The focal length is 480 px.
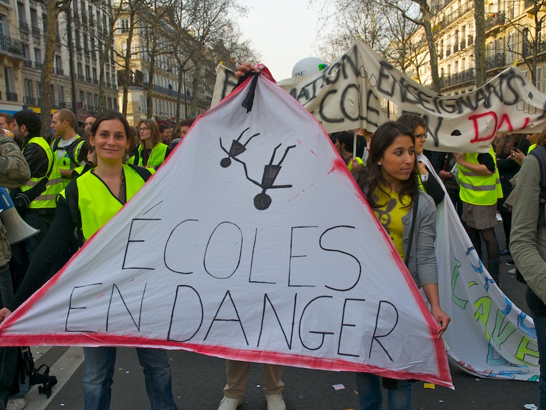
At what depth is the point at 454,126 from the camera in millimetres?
4489

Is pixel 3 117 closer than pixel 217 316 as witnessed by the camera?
No

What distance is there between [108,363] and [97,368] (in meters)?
0.06

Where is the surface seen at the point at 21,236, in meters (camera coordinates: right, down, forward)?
(-1.53, 0.19, 2.96)

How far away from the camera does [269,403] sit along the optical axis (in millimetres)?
3032

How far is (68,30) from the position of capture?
67.3 ft

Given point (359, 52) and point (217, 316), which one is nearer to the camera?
point (217, 316)

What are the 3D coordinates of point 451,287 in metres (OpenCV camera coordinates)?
(1.26, 0.58, 3.37)

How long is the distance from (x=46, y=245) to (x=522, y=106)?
14.1 feet

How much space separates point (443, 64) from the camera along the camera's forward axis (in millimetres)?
61382

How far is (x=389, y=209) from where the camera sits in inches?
92.9

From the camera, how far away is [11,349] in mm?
2803

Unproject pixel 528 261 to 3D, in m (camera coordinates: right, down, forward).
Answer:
(1.12, 0.25, 2.09)

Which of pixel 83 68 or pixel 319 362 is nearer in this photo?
pixel 319 362

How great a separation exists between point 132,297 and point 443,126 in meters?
3.39

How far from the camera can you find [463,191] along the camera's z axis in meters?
5.27

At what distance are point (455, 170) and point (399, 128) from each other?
3625mm

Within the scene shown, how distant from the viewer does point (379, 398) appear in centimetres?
231

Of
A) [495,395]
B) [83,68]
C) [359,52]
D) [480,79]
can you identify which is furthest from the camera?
[83,68]

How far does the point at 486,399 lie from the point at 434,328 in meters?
1.49

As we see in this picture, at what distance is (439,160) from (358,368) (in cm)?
411

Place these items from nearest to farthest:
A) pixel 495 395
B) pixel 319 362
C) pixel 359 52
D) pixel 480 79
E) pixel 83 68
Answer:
pixel 319 362
pixel 495 395
pixel 359 52
pixel 480 79
pixel 83 68

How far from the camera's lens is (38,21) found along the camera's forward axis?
4063 cm
